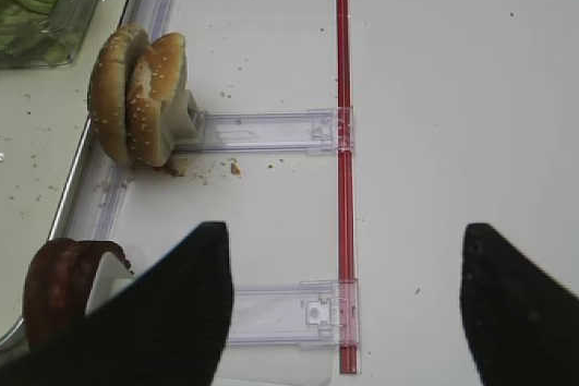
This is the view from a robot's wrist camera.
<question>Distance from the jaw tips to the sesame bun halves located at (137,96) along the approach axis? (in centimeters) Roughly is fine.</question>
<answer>21 centimeters.</answer>
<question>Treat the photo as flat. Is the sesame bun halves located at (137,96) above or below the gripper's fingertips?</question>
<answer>Above.</answer>
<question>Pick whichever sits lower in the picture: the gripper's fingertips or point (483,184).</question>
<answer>The gripper's fingertips.</answer>
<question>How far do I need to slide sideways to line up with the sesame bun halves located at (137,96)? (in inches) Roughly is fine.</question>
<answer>5 inches left.</answer>
